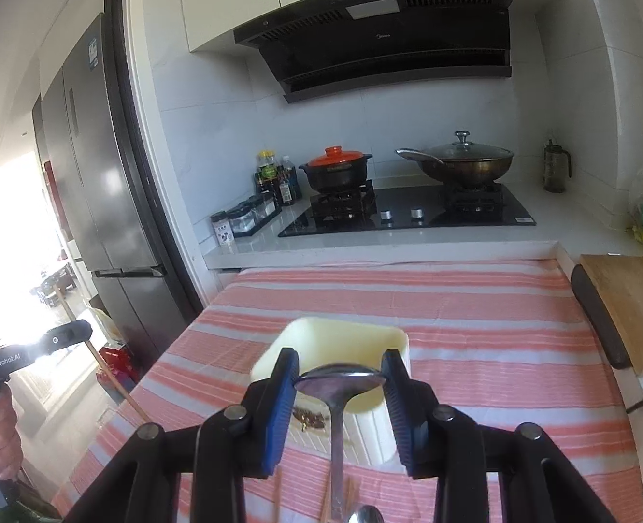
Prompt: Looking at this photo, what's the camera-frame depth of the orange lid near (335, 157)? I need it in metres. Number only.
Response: 0.919

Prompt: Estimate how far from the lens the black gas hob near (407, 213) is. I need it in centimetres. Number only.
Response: 84.0

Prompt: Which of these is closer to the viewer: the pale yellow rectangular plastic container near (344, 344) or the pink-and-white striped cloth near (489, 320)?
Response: pale yellow rectangular plastic container

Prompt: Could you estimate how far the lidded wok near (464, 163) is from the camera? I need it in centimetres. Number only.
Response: 69.6

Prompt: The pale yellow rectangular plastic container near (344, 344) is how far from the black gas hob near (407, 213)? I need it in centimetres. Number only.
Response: 57.7

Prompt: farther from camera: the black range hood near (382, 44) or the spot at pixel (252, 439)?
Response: black range hood near (382, 44)

